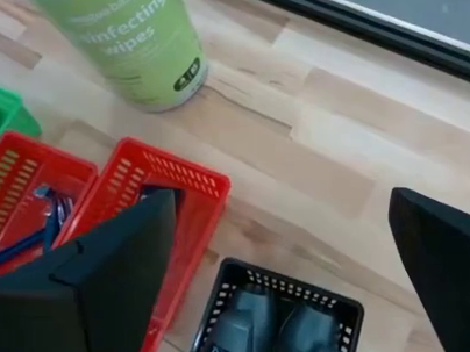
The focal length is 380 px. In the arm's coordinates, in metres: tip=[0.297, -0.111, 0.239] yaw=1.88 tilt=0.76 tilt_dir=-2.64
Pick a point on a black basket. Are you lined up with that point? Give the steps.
Black basket: pixel (240, 274)
Going straight down, the gripper lands at: (317, 269)
Error right in the image ~ -0.061 m
Error up in the image ~ -0.006 m
Image right, in the arm's axes = (cos(yaw), sin(yaw)) = (cos(1.88), sin(1.88)) = (-0.304, 0.953)
Image up, in the arm's axes = (-sin(yaw), cos(yaw)) = (-0.953, -0.304)
Move = error right * image right + error up * image up = -0.061 * (-0.304, 0.953) + (-0.006) * (-0.953, -0.304) = (0.024, -0.056) m
Target = tip + move = (0.297, -0.111) + (0.024, -0.056) = (0.321, -0.167) m
Length of the move = sqrt(0.024**2 + (-0.056)**2) = 0.061 m
Lined up (within 0.02 m)? 0.061 >= 0.02, so no
